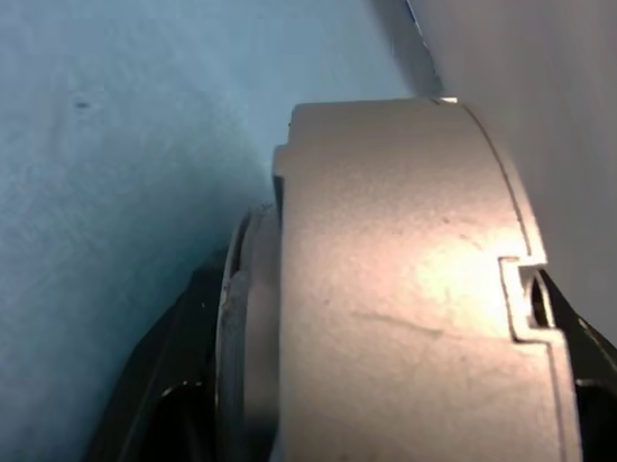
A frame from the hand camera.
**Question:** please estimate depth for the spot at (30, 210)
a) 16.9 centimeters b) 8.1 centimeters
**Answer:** b) 8.1 centimeters

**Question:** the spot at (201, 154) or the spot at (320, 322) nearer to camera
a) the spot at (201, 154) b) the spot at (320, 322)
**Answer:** b) the spot at (320, 322)

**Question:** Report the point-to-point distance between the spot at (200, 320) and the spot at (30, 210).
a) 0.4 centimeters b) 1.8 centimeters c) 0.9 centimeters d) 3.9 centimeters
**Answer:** d) 3.9 centimeters

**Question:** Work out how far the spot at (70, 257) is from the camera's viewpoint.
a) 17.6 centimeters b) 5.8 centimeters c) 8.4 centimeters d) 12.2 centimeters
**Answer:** c) 8.4 centimeters

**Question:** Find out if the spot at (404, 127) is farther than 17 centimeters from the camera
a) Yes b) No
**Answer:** b) No

